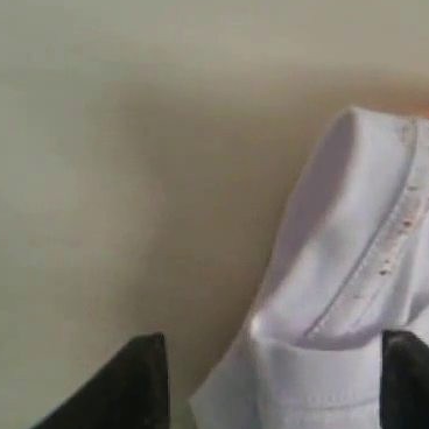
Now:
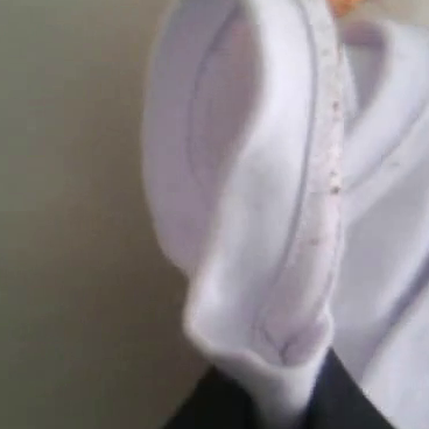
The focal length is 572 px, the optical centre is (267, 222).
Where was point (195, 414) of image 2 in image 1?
on the gripper
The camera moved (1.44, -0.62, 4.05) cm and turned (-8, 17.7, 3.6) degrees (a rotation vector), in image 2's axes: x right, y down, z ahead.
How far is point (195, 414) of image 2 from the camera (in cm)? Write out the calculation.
Same point in image 1: it moves with the camera, so can't triangulate
Depth ≈ 8.6 cm
